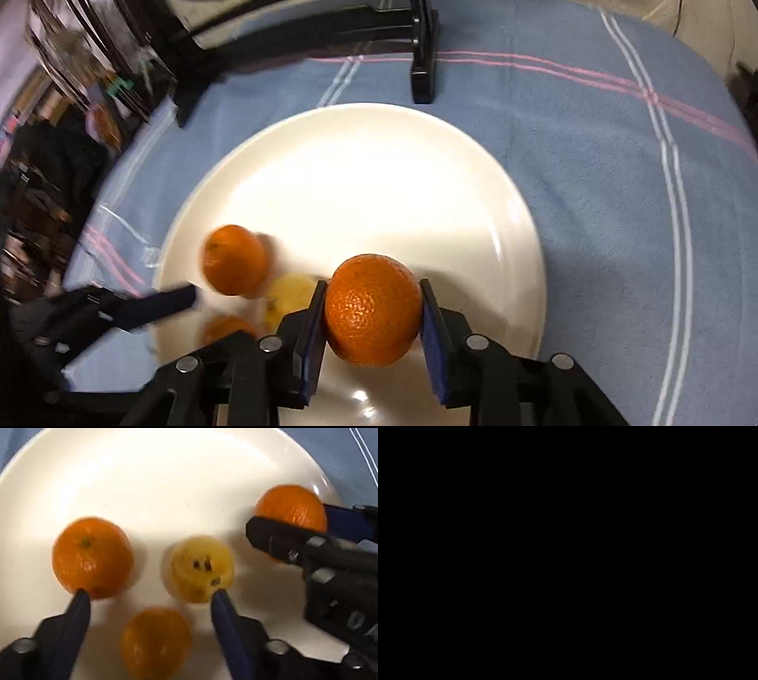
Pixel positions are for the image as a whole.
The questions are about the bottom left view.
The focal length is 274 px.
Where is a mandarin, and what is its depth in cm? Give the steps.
Location: (93, 556)
Edges: (51, 558), (134, 558)
Size in the image = 134 - 51 = 83 px
Actual size ≈ 4.4 cm
Depth = focal length × actual size / size in the image = 274 × 4.4 / 83 = 14.5 cm
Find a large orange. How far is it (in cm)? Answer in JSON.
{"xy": [291, 510], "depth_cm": 12.6}
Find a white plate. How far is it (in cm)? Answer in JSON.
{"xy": [150, 455], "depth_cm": 20.0}
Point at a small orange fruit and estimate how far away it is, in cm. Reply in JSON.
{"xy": [154, 645], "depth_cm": 12.0}
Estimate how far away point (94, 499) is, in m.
0.19
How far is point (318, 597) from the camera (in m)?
0.07
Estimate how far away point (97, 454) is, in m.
0.19
